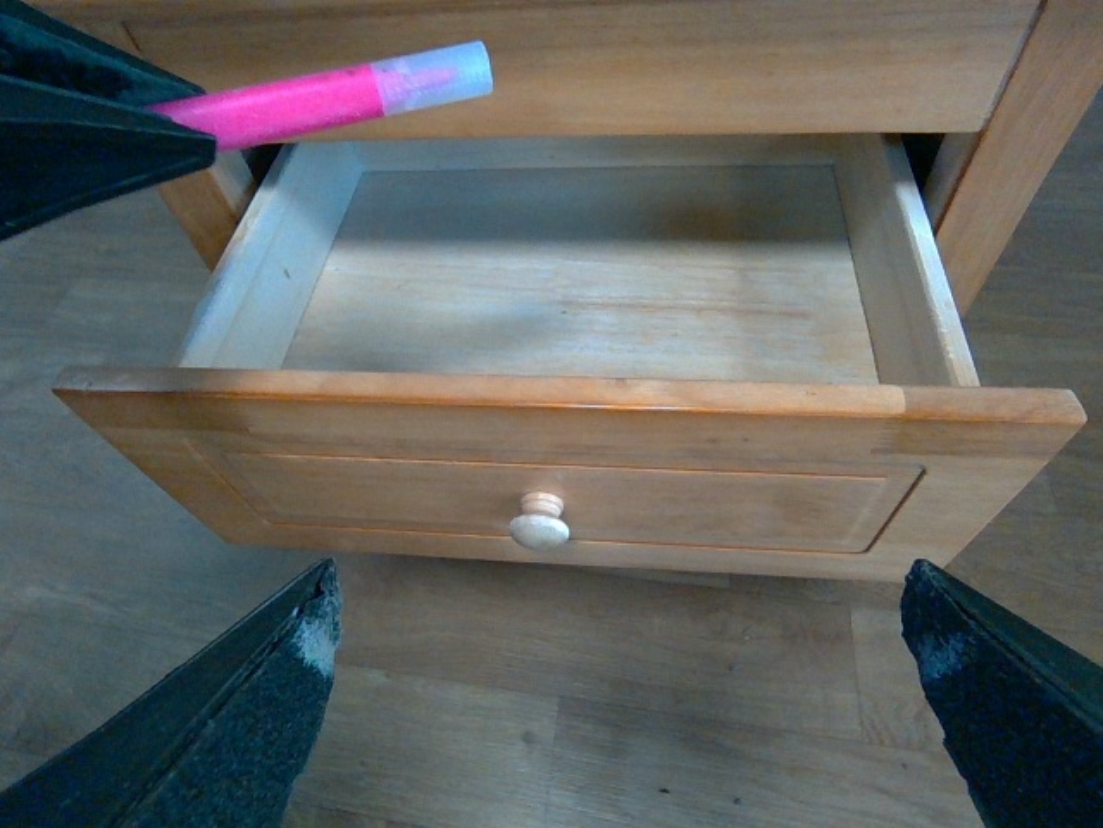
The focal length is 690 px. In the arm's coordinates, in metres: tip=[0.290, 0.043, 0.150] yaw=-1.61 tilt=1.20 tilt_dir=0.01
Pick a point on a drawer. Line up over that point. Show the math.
Drawer: at (569, 492)
Spot straight below the gripper: below the picture
Offset right in the picture ≈ -0.017 m
Offset up in the picture ≈ 0.109 m
Picture right, in the arm's axes = (cos(yaw), sin(yaw)) = (cos(-1.61), sin(-1.61)) = (-0.039, -0.999)
Picture up, in the arm's axes = (-sin(yaw), cos(yaw)) = (0.999, -0.039)
Move = offset right × picture right + offset up × picture up = -0.017 × (-0.039, -0.999) + 0.109 × (0.999, -0.039) = (0.110, 0.013) m
Goal = tip + move = (0.290, 0.043) + (0.110, 0.013) = (0.400, 0.056) m
Distance to move = √(0.110² + 0.013²) = 0.111 m
Lined up before the move (within 0.02 m)? 0.111 ≥ 0.02, so no
